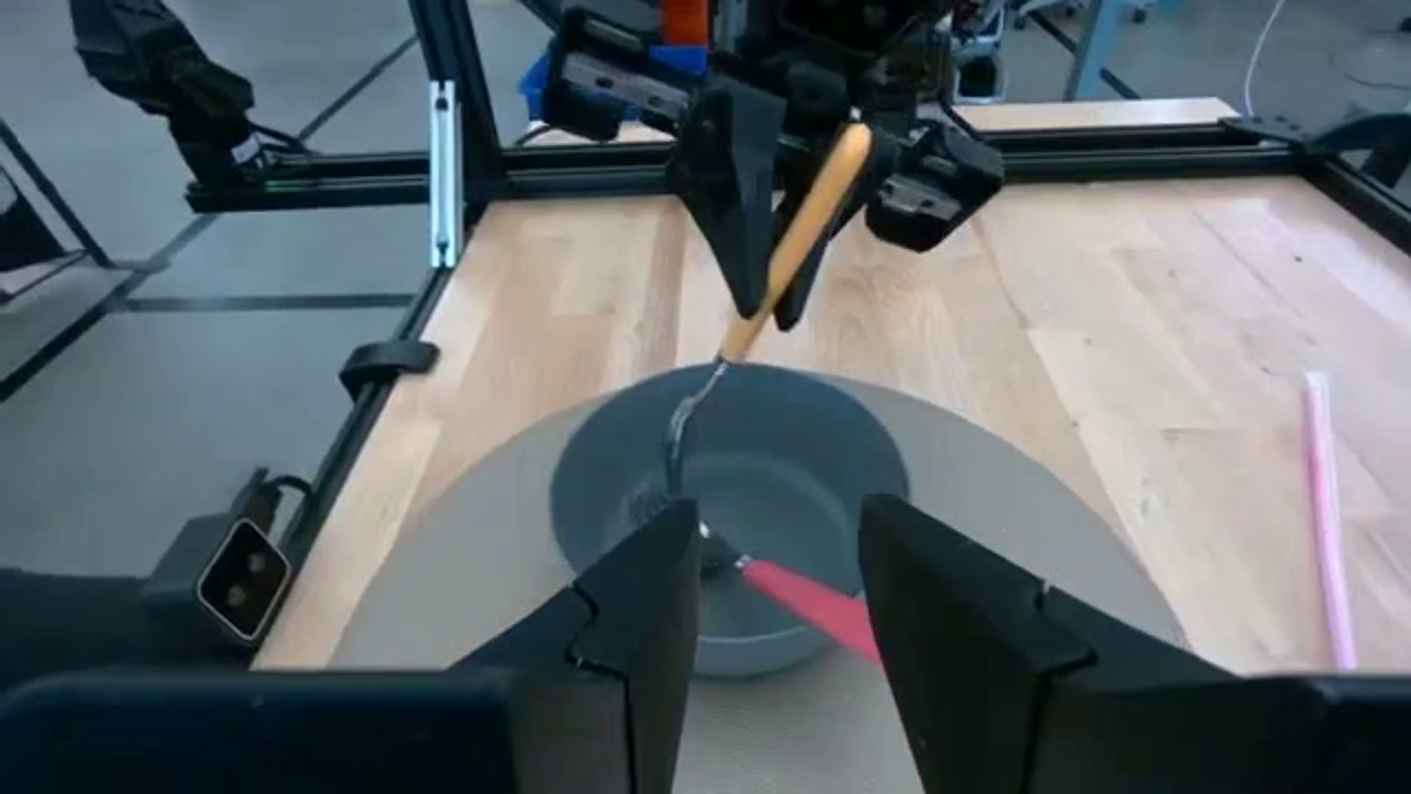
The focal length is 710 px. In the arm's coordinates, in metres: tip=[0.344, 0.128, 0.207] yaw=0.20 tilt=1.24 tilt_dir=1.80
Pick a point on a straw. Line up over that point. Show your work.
Straw: at (1330, 512)
Going straight down, the gripper lands: below the picture
Offset right in the picture ≈ 0.297 m
Offset up in the picture ≈ 0.176 m
Picture right, in the arm's axes = (cos(yaw), sin(yaw)) = (cos(0.20), sin(0.20)) = (0.980, 0.199)
Picture up, in the arm's axes = (-sin(yaw), cos(yaw)) = (-0.199, 0.980)
Move = offset right × picture right + offset up × picture up = 0.297 × (0.980, 0.199) + 0.176 × (-0.199, 0.980) = (0.256, 0.232) m
New position = tip + move = (0.344, 0.128) + (0.256, 0.232) = (0.600, 0.360) m
Distance to move = √(0.256² + 0.232²) = 0.345 m
Already lined up (within 0.02 m)? 0.345 ≥ 0.02, so no
